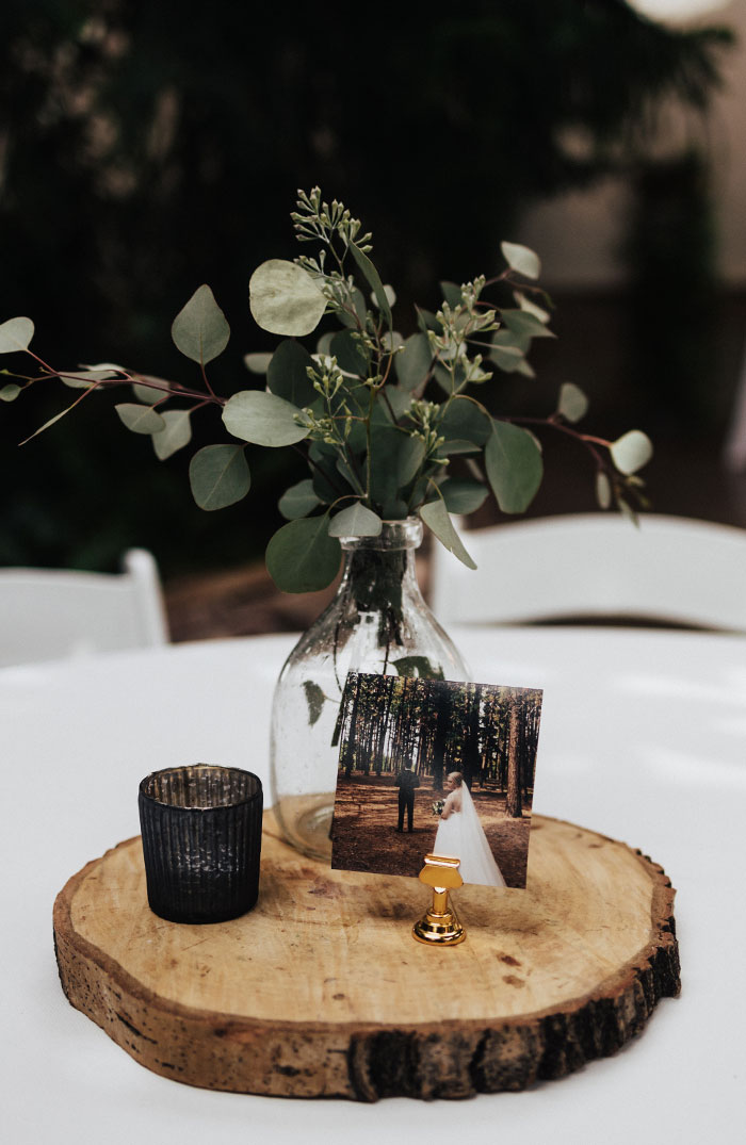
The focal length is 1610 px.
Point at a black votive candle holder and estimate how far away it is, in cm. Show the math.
Location: (200, 841)
Endpoints: (200, 764), (201, 921)
Size in the image = sqrt((201 - 200)**2 + (921 - 764)**2) = 157 px
Physical size ~ 8.4 cm
Distance = focal length * physical size / size in the image = 1610 * 8.4 / 157 = 86.1 cm
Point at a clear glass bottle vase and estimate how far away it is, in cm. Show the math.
Location: (325, 661)
Endpoints: (282, 829), (417, 518)
Size in the image = sqrt((417 - 282)**2 + (829 - 518)**2) = 339 px
Physical size ~ 19.6 cm
Distance = focal length * physical size / size in the image = 1610 * 19.6 / 339 = 93.1 cm
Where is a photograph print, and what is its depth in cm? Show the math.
Location: (435, 778)
Endpoints: (340, 757), (531, 798)
Size in the image = sqrt((531 - 340)**2 + (798 - 757)**2) = 195 px
Physical size ~ 10.4 cm
Distance = focal length * physical size / size in the image = 1610 * 10.4 / 195 = 85.9 cm
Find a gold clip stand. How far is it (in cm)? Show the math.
Location: (440, 909)
Endpoints: (439, 945), (441, 855)
Size in the image = sqrt((441 - 439)**2 + (945 - 855)**2) = 90 px
Physical size ~ 4.7 cm
Distance = focal length * physical size / size in the image = 1610 * 4.7 / 90 = 84.1 cm
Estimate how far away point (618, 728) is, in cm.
121.7
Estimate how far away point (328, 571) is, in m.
0.91
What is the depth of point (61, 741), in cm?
118.5
